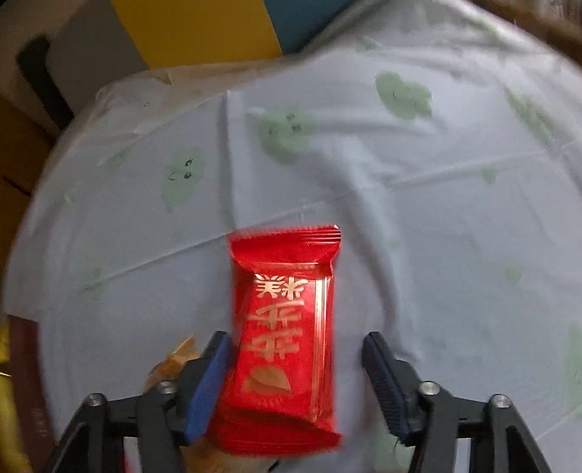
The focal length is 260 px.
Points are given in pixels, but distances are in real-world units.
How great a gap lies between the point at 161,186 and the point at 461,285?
221 millimetres

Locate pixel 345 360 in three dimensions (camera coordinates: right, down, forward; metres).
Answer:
(0.026, 0.057, 0.109)

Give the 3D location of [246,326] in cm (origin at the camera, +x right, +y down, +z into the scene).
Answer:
(-1.9, 3.8, 10.6)

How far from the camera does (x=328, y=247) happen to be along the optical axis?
128 mm

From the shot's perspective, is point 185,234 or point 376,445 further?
point 185,234

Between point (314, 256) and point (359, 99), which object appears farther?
point (359, 99)

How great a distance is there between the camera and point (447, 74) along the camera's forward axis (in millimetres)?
173

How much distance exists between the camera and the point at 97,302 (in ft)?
0.542

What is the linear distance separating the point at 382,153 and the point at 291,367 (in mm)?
133

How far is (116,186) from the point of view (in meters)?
0.222

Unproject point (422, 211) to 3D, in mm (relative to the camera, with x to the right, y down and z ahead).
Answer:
(72, -15, 131)

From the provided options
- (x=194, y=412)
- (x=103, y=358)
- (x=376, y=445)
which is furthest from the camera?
(x=103, y=358)

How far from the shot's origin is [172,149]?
21.5 cm

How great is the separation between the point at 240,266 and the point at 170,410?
7.5 centimetres

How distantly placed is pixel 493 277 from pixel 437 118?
11.8 centimetres

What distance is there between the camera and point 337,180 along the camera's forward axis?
152 mm

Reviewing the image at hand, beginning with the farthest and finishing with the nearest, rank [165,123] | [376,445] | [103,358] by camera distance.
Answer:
[165,123], [103,358], [376,445]

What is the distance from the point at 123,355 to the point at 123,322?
0.078 feet

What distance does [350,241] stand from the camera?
0.134 meters

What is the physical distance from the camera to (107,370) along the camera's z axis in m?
0.137

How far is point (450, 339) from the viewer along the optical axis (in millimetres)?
100

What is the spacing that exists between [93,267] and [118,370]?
0.322ft

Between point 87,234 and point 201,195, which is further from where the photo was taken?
point 87,234
